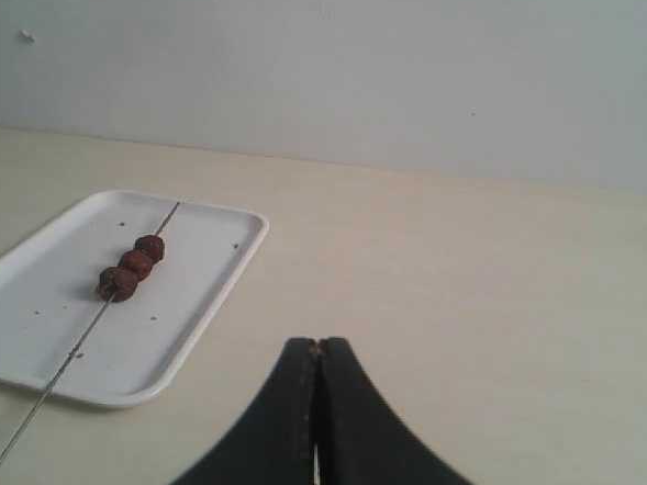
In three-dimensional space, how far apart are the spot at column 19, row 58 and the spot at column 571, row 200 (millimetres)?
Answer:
662
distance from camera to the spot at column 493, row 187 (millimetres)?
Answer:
642
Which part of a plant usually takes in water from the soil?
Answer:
The roots
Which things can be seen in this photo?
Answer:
Tray, skewer, dark red round pieces, table, gripper
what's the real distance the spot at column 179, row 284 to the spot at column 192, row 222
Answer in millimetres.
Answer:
101
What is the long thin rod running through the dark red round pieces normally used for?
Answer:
Holding pieces of food together
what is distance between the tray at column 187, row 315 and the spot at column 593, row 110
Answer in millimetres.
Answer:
478
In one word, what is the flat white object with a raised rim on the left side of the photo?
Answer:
Tray
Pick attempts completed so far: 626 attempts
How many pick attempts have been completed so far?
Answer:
626 pick attempts have been completed so far.
